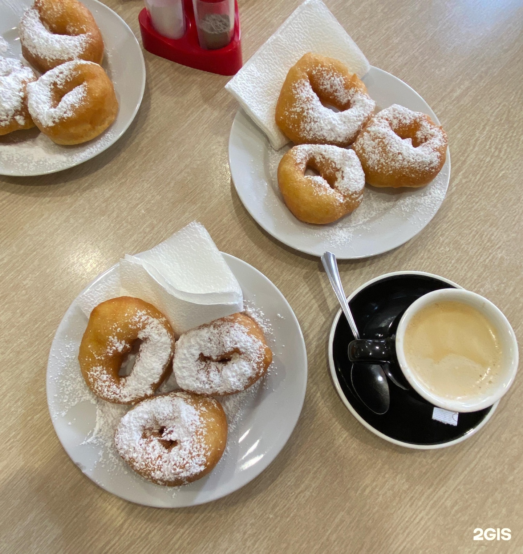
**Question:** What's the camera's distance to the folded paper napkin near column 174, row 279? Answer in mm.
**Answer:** 495 mm

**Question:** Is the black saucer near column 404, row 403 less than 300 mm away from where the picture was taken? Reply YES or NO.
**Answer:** NO

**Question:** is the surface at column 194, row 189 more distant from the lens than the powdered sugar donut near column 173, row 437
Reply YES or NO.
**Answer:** YES

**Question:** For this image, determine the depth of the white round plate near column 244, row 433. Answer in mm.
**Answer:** 487 mm

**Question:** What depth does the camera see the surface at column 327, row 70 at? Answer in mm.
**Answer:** 552 mm

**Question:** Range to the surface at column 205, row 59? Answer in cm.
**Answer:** 58.8 cm

